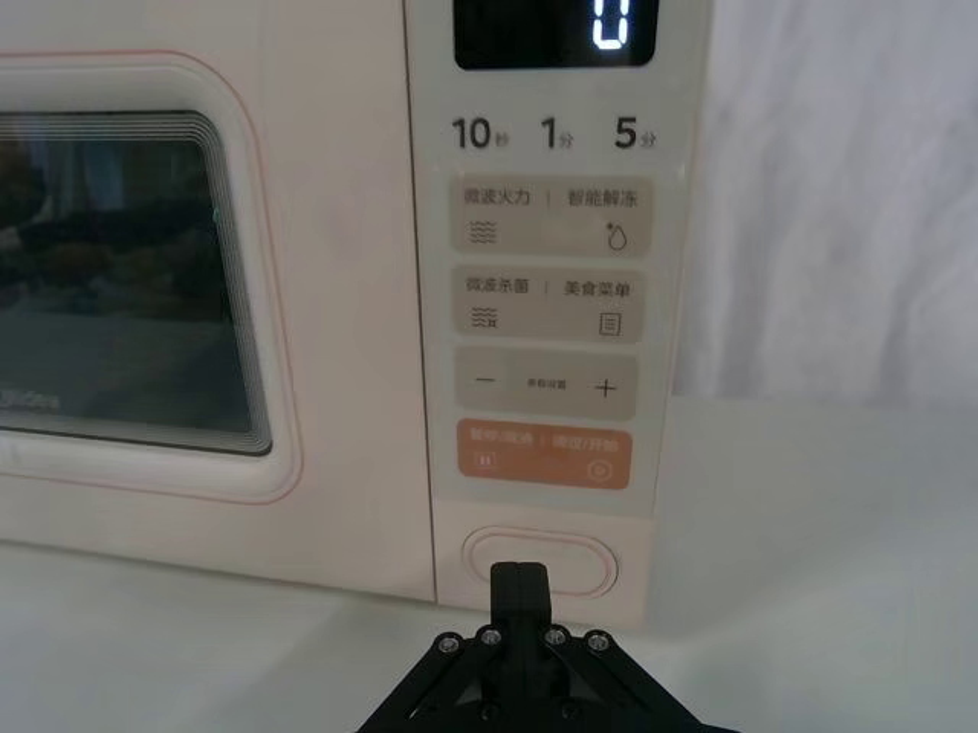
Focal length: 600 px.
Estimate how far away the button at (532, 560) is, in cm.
22.0
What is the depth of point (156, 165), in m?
0.195
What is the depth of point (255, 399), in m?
0.224
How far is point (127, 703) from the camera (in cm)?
21.4
